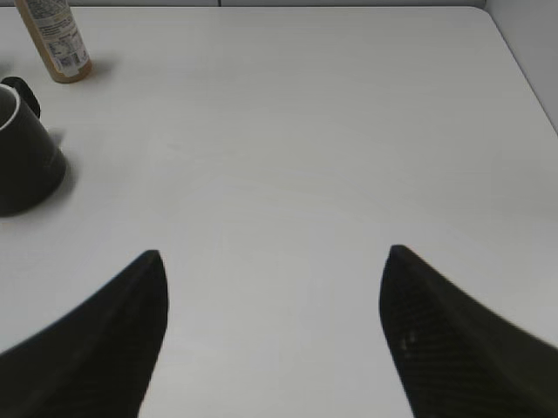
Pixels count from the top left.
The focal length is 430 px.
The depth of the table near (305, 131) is 46.3 centimeters.
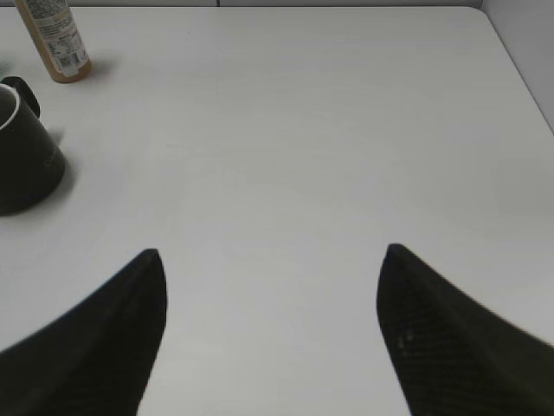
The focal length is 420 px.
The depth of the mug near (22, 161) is 36.4 centimeters.
